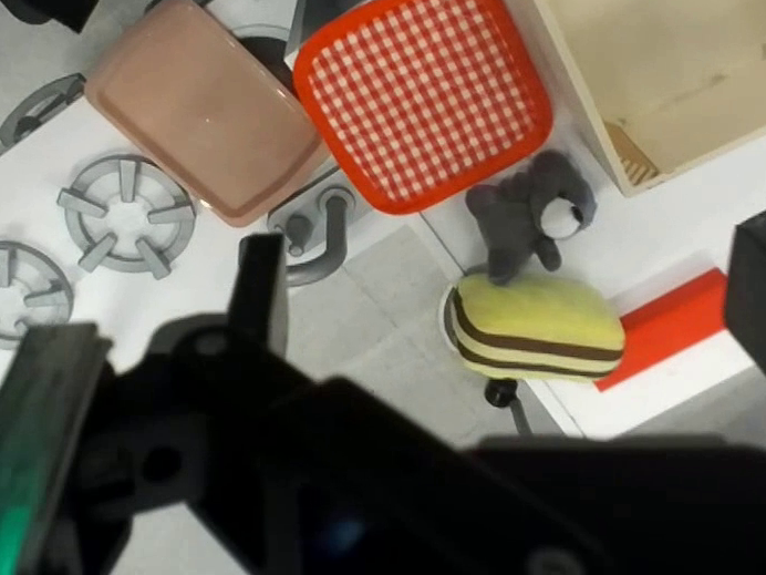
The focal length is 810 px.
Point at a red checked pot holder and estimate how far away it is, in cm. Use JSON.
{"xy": [425, 94], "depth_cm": 39.7}
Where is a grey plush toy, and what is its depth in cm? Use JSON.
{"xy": [526, 215], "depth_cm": 39.9}
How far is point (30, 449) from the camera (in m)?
0.092
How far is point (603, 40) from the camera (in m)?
0.388
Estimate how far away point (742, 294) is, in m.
0.157
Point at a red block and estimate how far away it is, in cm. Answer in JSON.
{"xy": [670, 325], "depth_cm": 44.5}
